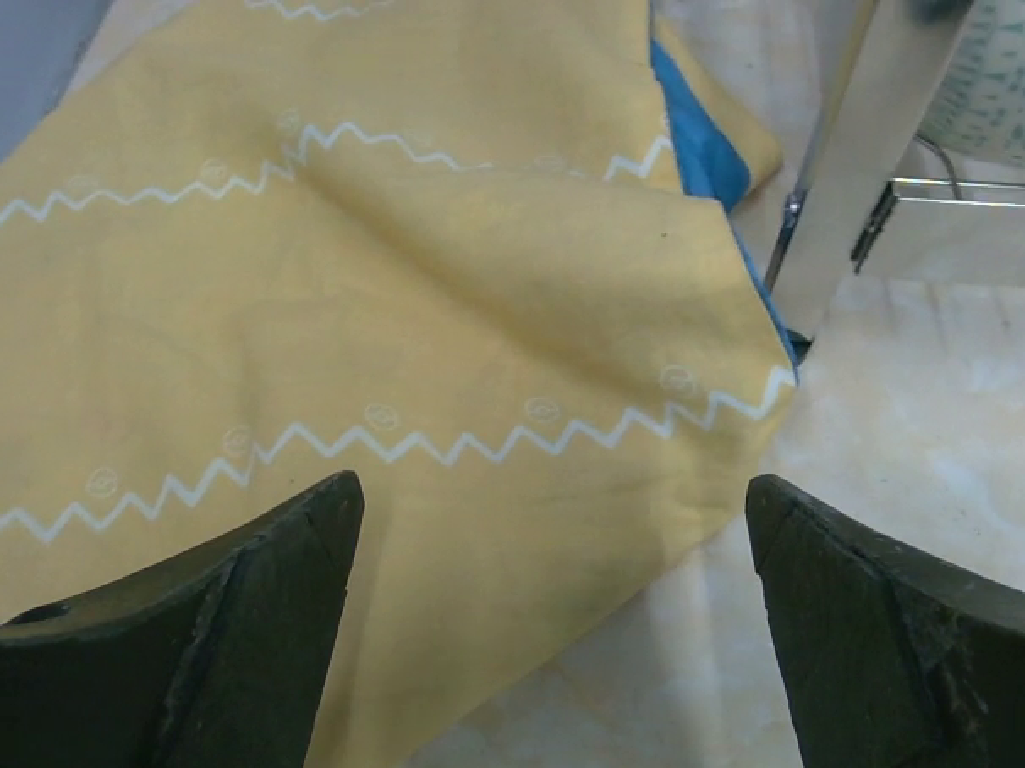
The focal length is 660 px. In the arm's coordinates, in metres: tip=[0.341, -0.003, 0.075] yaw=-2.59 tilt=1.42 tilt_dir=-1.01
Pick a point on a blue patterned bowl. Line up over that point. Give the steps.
Blue patterned bowl: at (1008, 100)
Where the gripper would land: (565, 557)
Error right in the image ≈ 0.118 m
Error up in the image ≈ 0.093 m
Image right, in the arm's axes = (cos(yaw), sin(yaw)) = (cos(-2.59), sin(-2.59)) = (-0.852, -0.524)
Image up, in the arm's axes = (-sin(yaw), cos(yaw)) = (0.524, -0.852)
Move = error right × image right + error up × image up = 0.118 × (-0.852, -0.524) + 0.093 × (0.524, -0.852) = (-0.052, -0.141) m
Goal = tip + move = (0.341, -0.003) + (-0.052, -0.141) = (0.289, -0.144) m
Distance to move = √((-0.052)² + (-0.141)²) = 0.150 m
Already lined up (within 0.02 m)? 0.150 ≥ 0.02, so no
